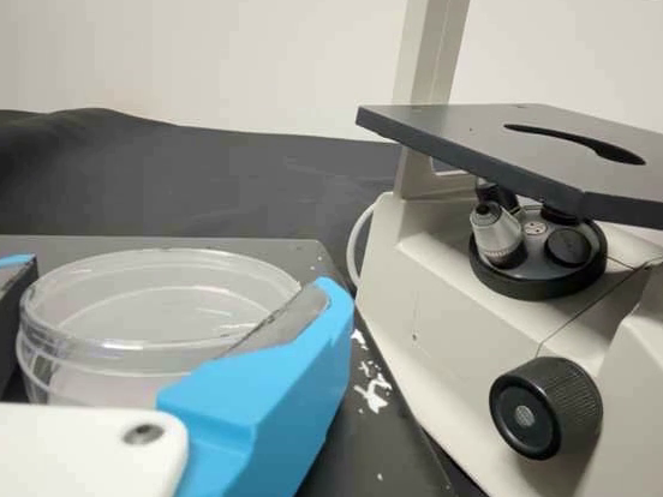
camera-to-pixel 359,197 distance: 70.9 centimetres.
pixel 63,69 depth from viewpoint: 98.5 centimetres.
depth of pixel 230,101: 101.7 centimetres.
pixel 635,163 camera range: 27.2 centimetres.
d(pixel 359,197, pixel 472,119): 39.2 centimetres.
